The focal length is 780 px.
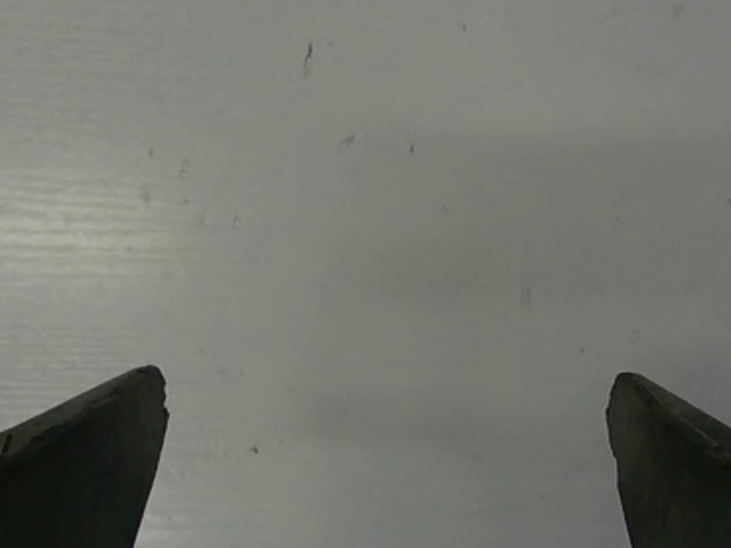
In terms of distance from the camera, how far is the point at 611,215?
0.243 m

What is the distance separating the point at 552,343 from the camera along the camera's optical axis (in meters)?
0.241

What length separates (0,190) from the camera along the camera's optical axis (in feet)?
0.791

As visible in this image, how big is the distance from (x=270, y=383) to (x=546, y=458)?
3.50 inches

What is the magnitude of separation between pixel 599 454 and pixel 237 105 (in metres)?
0.157

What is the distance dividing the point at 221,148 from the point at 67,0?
0.215ft

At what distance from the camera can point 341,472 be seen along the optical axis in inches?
9.36

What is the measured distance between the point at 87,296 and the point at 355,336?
0.082m

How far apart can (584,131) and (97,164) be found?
152mm

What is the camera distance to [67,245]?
241mm

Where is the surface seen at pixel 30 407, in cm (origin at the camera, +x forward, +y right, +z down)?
(23.8, -10.1, 4.0)

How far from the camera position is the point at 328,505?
0.237 meters

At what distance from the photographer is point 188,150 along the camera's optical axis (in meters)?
0.243

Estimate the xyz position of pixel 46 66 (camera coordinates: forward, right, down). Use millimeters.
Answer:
(244, -97, -63)

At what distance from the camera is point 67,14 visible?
9.63 inches

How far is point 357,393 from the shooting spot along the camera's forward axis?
0.785 feet

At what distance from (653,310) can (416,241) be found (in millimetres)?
79

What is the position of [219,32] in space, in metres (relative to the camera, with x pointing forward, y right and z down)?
(0.245, -0.045, -0.075)

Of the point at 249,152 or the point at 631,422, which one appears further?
the point at 249,152

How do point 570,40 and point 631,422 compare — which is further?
point 570,40
